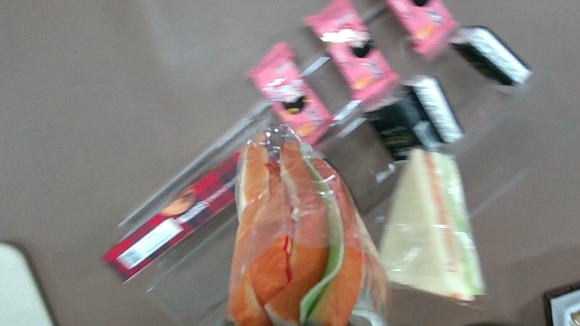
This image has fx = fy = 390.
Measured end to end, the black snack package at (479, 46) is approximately 9.0 centimetres.
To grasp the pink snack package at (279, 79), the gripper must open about 4.9 centimetres.
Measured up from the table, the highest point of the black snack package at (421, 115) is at 14.6 centimetres.
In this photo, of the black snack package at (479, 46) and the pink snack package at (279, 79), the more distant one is the pink snack package.
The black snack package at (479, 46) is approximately 3.9 centimetres in width.
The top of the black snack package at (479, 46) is 14.5 centimetres above the table.
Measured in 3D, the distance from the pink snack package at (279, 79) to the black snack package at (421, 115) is 17.1 centimetres.
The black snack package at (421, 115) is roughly 7.8 centimetres across.
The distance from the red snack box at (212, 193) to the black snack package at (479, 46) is 32.6 centimetres.
